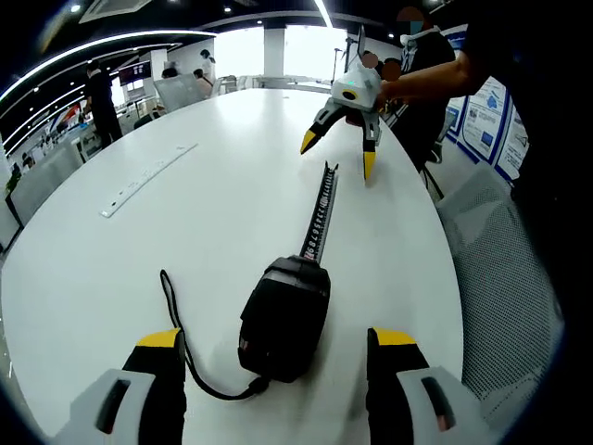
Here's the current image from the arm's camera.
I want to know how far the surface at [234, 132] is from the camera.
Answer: 49.0 centimeters
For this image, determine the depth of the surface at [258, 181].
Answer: 31.7 centimeters
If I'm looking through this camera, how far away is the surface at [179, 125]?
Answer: 58.6 centimeters
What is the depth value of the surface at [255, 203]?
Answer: 27.8 centimeters
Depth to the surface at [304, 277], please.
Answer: 10.9 centimeters
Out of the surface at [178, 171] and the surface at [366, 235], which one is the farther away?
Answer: the surface at [178, 171]
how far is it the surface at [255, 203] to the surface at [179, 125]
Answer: 60.7 centimeters
